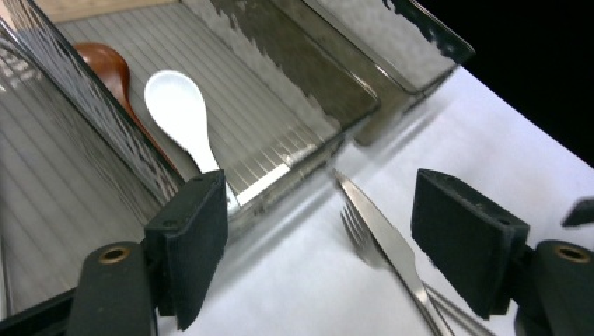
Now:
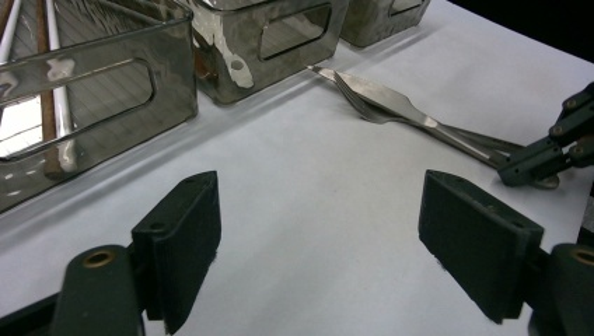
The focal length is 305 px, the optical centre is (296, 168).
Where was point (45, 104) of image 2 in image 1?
out of view
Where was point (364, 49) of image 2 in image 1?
[370, 146]
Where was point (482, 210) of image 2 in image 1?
on the gripper
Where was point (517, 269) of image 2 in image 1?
on the gripper
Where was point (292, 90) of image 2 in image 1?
[288, 220]
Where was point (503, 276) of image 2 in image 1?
on the gripper
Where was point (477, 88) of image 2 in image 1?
hidden
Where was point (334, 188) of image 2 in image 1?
out of view
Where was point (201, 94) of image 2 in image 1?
hidden
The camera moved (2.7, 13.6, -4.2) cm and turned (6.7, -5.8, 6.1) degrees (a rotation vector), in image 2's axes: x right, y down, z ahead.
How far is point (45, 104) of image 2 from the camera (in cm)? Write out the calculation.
In image 1: out of view, so can't triangulate
Estimated depth ≈ 20.0 cm
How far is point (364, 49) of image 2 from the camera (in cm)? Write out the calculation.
In image 1: (370, 146)
Lens distortion: small
Corrected for the turn = (370, 146) rotated by (-6.7, 5.8, -6.1) degrees = (402, 172)
Disparity in y = 172 - 49 = 123 px
Pixels from centre = 172 - 168 = 4 px
Depth = (focal length * move down - pixels from centre * move ahead) / disparity = (305 * 13.6 - 4 * (-4.2)) / 123 = (4148 - (-16.8)) / 123 = 4164.8 / 123 = 33.9 cm
